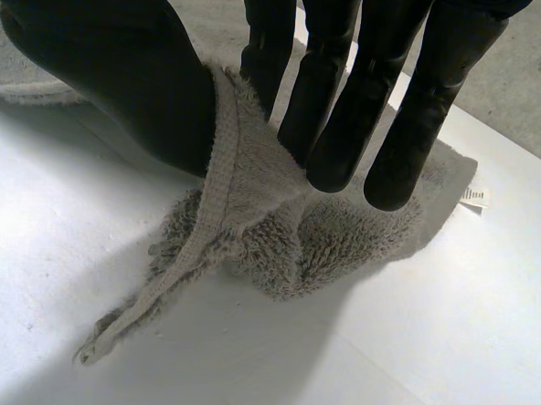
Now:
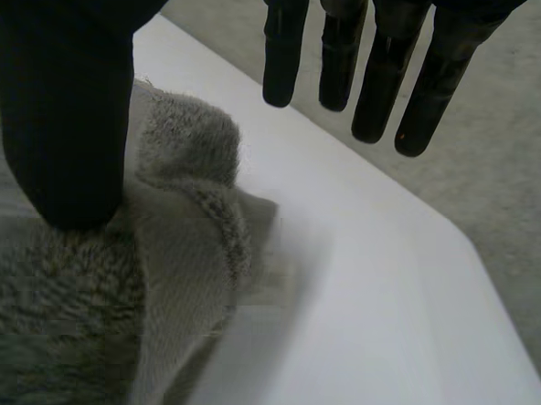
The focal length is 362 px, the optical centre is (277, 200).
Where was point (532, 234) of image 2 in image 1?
out of view
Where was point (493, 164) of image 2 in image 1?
out of view
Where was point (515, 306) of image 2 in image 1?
out of view
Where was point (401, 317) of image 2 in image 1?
out of view
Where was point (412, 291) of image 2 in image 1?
out of view
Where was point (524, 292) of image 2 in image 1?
out of view
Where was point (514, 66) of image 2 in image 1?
out of view
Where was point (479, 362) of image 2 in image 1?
out of view
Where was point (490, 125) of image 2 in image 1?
out of view
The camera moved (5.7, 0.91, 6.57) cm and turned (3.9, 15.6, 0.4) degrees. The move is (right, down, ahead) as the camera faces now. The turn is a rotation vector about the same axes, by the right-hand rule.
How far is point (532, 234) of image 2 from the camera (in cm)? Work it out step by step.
Match in image 1: out of view, so can't triangulate
Depth by eye ≈ 55.9 cm
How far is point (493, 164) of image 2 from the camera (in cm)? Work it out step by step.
Match in image 1: out of view, so can't triangulate
Depth by eye ≈ 53.9 cm
